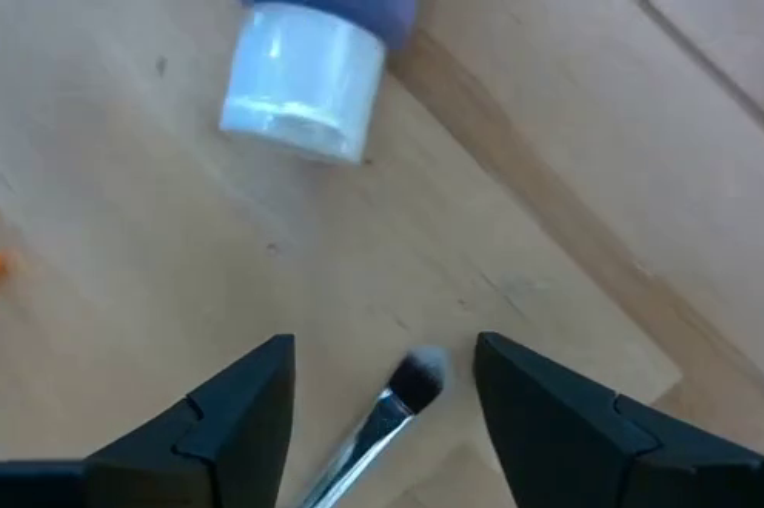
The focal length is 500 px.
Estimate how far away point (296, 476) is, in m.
0.12
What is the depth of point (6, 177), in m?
0.12
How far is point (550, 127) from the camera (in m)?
0.10
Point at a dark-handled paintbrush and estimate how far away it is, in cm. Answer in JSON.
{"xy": [376, 424], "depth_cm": 11.5}
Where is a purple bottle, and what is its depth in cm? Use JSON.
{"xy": [307, 77], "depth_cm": 8.2}
